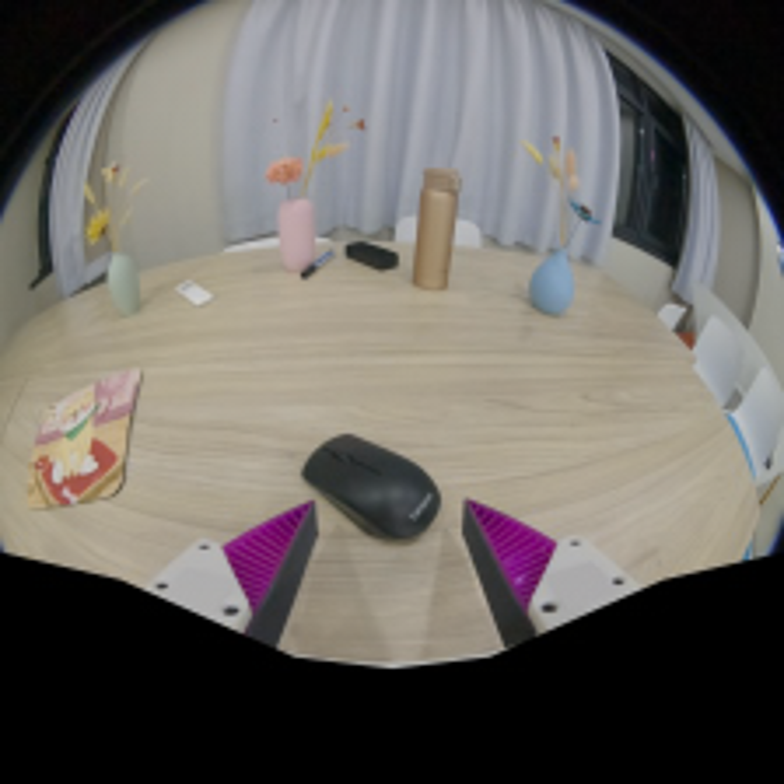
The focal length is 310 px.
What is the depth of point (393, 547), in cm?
19.8
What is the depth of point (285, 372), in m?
0.33
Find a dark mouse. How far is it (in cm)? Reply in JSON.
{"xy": [383, 491], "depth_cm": 19.7}
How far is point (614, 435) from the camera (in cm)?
29.1
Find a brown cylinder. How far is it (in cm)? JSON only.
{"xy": [442, 187], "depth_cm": 39.4}
